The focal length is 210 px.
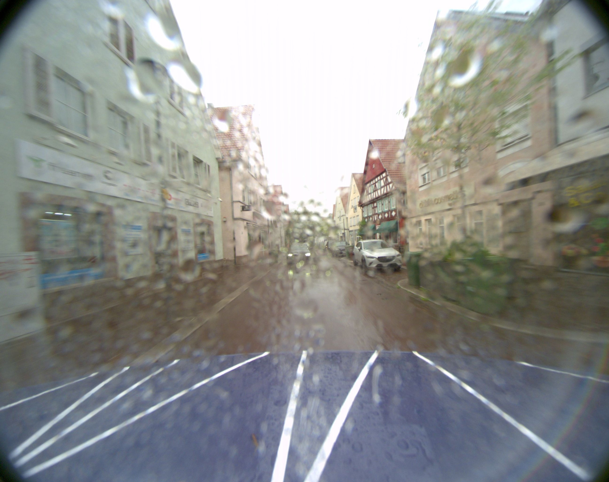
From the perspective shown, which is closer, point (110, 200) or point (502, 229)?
point (110, 200)

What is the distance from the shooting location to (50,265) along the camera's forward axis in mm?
4715

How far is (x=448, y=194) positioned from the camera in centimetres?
1154

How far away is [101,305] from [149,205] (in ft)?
10.5

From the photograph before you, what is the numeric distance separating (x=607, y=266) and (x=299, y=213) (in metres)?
68.5

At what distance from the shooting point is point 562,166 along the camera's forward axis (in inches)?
185

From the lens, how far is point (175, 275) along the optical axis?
8.05 meters

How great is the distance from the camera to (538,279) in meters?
7.28

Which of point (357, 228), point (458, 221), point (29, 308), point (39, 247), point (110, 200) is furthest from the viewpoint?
point (357, 228)

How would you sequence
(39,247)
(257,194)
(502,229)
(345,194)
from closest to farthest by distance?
(39,247) < (502,229) < (257,194) < (345,194)

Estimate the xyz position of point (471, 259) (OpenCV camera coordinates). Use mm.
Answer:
(3859, 383, 4972)

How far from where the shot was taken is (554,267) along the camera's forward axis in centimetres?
690

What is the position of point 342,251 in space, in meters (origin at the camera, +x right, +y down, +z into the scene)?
(3.54, 0.74, 20.35)

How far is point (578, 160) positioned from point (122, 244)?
11088mm

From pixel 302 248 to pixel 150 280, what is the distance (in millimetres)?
12909

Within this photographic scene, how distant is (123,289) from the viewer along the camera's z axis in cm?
594

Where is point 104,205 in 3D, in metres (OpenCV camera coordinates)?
(-5.20, -0.99, 5.54)

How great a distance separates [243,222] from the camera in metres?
16.0

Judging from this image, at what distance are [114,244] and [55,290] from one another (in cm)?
155

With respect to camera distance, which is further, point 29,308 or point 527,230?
point 527,230

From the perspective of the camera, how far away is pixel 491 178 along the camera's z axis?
8953 millimetres

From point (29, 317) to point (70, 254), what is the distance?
186 centimetres

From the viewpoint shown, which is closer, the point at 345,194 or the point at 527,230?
the point at 527,230
